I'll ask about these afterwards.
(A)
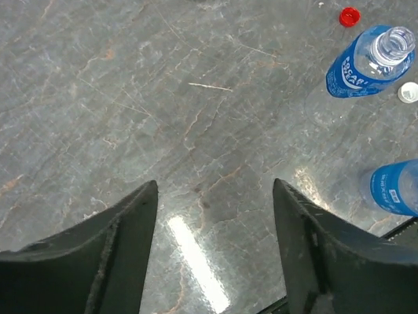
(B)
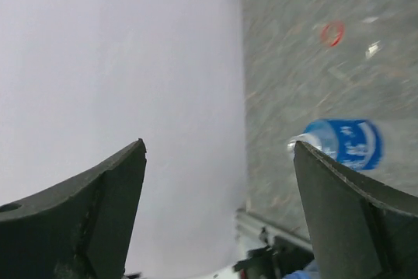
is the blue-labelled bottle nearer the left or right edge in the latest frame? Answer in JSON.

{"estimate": "right"}

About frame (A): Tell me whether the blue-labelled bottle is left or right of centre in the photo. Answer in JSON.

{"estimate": "right"}

